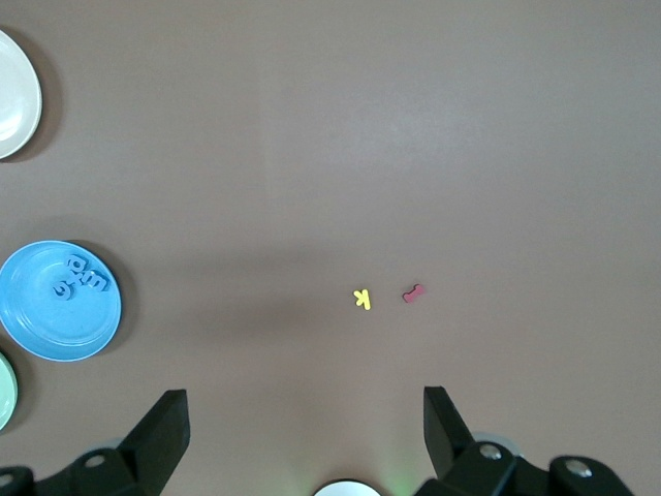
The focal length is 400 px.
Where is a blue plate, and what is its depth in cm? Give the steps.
Pixel: (60, 302)
Edge pixels: (60, 241), (60, 361)
Span in pixels = 361 - 241 = 120 px
Real span ≈ 19.9 cm
Depth = focal length × real span / span in pixels = 400 × 19.9 / 120 = 66.3 cm
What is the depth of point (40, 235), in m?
0.636
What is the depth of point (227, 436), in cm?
69.1
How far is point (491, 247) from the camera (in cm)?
62.9
